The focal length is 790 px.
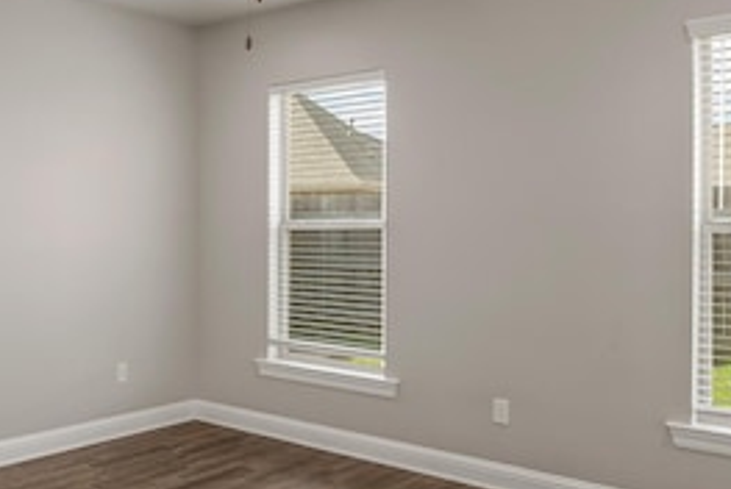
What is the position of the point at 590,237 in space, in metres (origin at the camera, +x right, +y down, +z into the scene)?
(1.03, -0.04, 4.14)

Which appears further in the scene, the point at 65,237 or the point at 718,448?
the point at 65,237

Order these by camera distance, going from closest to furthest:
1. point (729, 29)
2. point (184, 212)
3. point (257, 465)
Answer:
point (729, 29) → point (257, 465) → point (184, 212)

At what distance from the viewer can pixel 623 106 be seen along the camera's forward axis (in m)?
4.04

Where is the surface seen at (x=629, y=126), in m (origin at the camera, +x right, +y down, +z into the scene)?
(1.17, -0.55, 4.03)

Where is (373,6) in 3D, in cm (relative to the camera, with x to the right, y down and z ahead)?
(1, -140, 474)

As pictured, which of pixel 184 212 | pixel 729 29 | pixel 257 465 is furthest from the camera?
pixel 184 212

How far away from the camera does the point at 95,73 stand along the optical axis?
15.5 ft

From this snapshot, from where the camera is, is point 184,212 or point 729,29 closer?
point 729,29

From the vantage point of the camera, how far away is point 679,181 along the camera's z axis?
3.93m

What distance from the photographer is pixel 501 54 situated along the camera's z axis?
14.3 feet

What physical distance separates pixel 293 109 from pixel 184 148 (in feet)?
2.74

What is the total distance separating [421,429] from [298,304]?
1.15 m

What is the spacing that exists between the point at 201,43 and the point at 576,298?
3.04m

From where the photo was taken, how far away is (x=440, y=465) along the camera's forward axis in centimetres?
451

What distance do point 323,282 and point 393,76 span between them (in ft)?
4.41

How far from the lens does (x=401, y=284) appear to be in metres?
4.70

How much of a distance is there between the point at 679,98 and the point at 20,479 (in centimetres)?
374

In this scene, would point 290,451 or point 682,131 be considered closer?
point 682,131

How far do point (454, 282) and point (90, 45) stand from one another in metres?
2.62

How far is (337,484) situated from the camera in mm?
4238

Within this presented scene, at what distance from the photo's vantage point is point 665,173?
3959 mm

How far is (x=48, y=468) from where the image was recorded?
417 centimetres
